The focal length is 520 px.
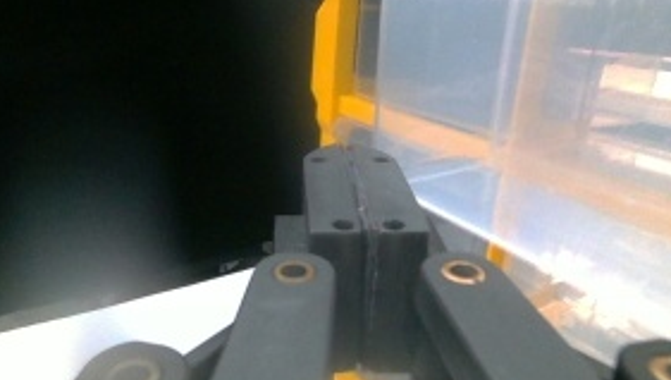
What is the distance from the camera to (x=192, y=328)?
43.8 centimetres

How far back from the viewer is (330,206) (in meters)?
0.09

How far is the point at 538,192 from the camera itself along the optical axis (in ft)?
0.74

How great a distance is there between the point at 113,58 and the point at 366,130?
3.235 feet

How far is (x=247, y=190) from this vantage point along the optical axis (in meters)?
1.45

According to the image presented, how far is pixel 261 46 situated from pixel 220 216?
1.554ft

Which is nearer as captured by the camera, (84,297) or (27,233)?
(27,233)

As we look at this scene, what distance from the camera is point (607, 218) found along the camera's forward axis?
8.14 inches

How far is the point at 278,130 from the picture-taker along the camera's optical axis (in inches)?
56.64

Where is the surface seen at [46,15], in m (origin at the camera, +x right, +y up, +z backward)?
(-0.589, 0.355, -0.996)

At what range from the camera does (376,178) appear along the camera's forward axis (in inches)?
4.43

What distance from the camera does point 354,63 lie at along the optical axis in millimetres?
317

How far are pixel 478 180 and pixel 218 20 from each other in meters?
1.12

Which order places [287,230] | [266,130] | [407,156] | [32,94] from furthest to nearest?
[266,130] > [32,94] > [407,156] > [287,230]

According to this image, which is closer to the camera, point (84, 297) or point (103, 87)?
point (103, 87)

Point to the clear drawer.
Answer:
[605, 111]

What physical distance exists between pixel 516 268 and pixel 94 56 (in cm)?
108.4

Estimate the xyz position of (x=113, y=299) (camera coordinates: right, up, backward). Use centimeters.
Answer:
(-57.5, -28.4, -132.4)
